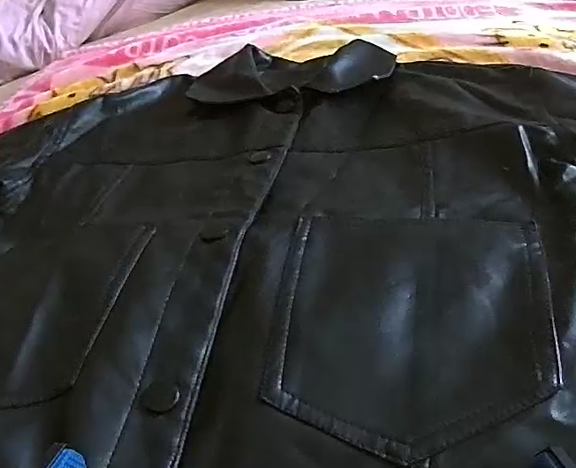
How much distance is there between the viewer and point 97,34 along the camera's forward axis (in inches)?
41.90

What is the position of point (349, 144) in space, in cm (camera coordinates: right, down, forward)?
(4.7, -7.0, 41.8)

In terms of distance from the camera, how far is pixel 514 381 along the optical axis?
0.680 feet

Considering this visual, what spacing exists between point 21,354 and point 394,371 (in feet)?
0.644

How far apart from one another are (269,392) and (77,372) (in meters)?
0.101

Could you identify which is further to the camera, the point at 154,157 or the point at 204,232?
the point at 154,157

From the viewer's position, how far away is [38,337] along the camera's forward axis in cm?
27.3

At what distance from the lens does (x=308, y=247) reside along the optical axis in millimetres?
300

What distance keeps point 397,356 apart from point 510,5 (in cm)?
75.2

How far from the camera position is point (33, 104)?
2.232 ft

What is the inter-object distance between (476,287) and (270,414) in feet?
0.388

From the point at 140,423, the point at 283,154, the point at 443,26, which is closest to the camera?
the point at 140,423

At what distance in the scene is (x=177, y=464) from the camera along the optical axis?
8.34 inches

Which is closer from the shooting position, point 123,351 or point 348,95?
point 123,351

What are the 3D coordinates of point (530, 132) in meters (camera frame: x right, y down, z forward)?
(0.167, -0.075, 0.348)

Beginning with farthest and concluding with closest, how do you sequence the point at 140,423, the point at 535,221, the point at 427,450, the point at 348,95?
1. the point at 348,95
2. the point at 535,221
3. the point at 140,423
4. the point at 427,450

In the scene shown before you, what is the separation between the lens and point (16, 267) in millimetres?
331

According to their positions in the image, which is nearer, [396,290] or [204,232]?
[396,290]

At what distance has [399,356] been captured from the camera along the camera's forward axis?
23.2 centimetres

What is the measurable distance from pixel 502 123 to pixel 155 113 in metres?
0.319

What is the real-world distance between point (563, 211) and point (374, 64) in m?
0.278

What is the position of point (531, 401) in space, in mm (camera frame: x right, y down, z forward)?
(99, 66, 198)

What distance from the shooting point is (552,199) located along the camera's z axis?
29.6 centimetres
